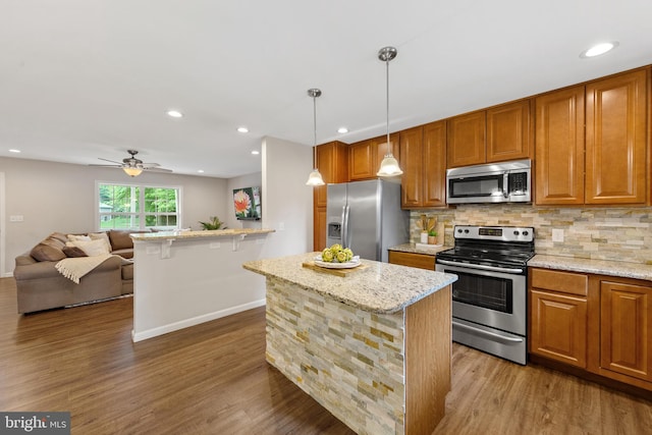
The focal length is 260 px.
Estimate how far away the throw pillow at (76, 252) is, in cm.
392.8
